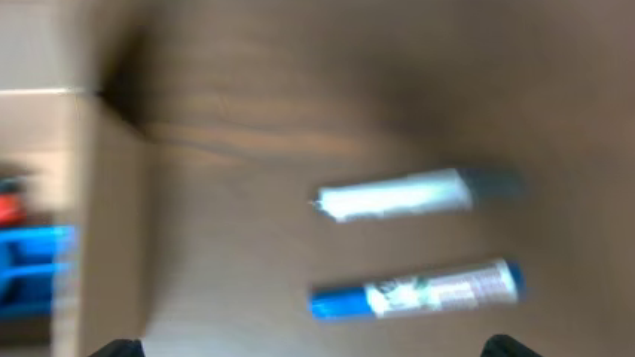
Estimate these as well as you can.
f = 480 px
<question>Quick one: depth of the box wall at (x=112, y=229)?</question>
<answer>26.3 centimetres</answer>
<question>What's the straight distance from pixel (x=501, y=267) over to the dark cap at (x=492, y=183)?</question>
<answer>5.7 centimetres</answer>
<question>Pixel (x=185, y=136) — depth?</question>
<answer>34.0 centimetres</answer>
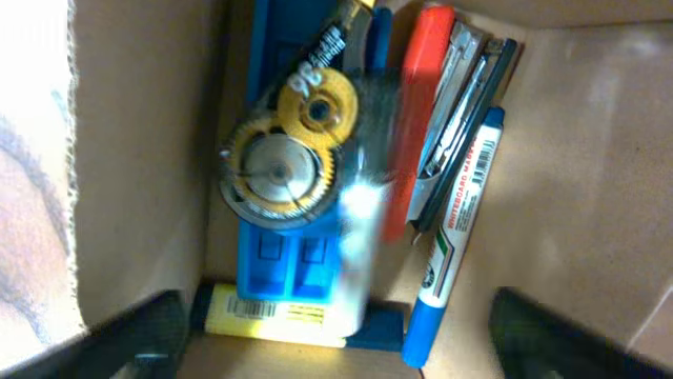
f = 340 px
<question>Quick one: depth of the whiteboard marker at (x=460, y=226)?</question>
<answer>16.6 centimetres</answer>
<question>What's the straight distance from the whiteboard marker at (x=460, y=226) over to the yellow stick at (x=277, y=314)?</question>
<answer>10.5 centimetres</answer>
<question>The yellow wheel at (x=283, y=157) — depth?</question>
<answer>12.5 centimetres</answer>
